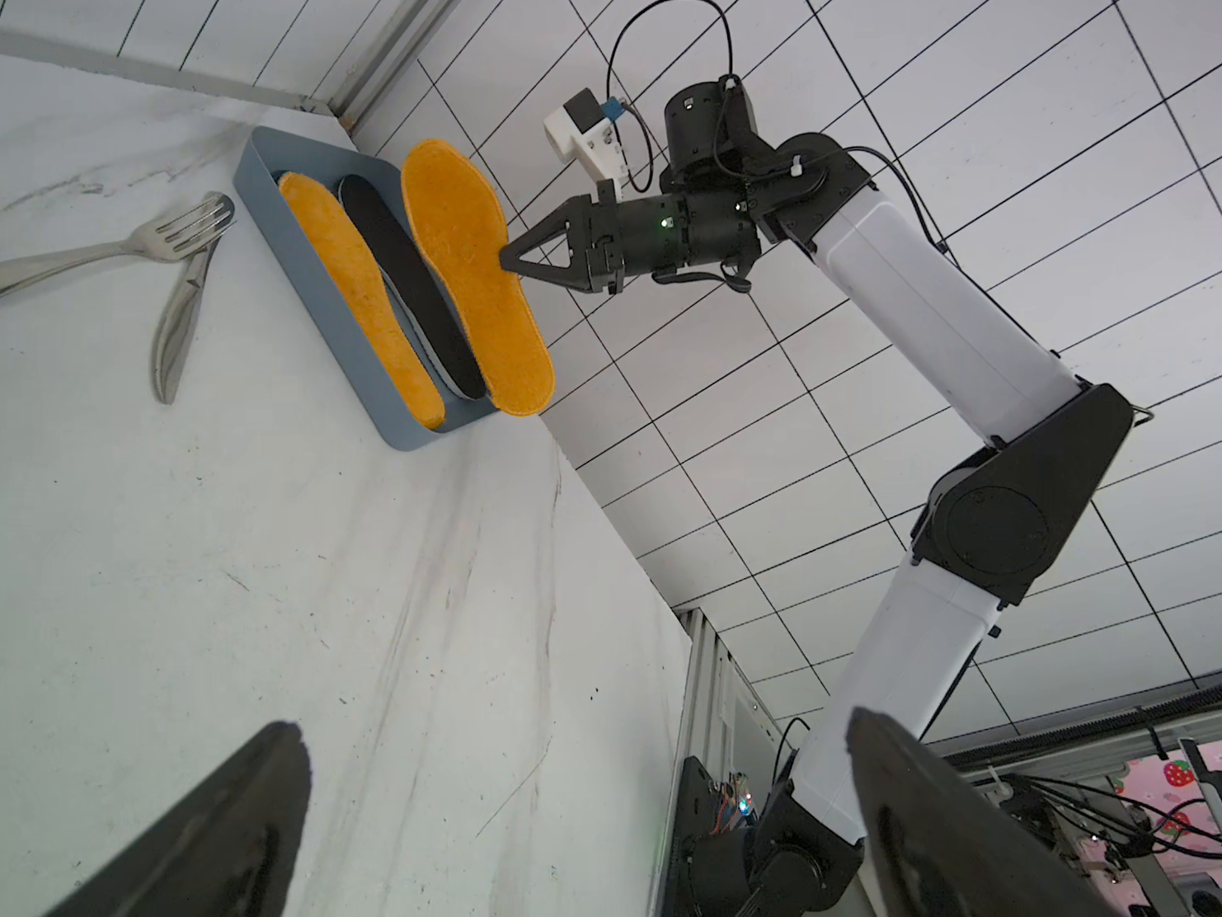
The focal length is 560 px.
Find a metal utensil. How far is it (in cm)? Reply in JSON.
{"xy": [176, 331], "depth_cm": 34.1}
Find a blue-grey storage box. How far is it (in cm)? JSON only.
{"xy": [280, 152], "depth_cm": 45.9}
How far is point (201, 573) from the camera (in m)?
0.29
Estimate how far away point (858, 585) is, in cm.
64.9
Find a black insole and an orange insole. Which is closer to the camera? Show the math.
Black insole: at (401, 262), depth ≈ 52.7 cm
Orange insole: at (324, 221), depth ≈ 46.3 cm
Depths: 46.3 < 52.7
Closer: orange insole
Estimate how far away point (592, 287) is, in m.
0.41
